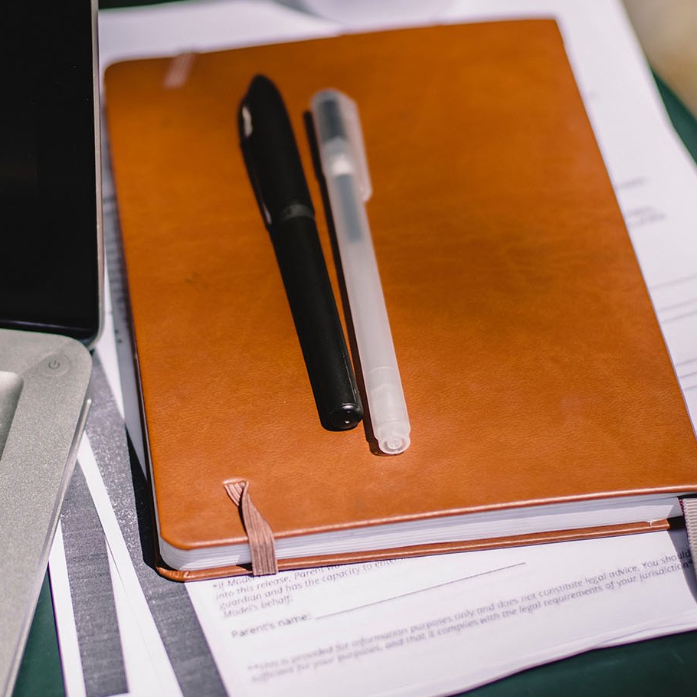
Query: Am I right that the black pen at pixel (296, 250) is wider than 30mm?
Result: No
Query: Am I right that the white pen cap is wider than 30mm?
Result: No
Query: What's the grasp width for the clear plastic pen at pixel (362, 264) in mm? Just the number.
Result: 10
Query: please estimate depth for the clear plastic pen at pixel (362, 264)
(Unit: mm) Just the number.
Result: 322
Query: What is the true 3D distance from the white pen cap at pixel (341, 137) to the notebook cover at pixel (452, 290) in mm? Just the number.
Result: 64
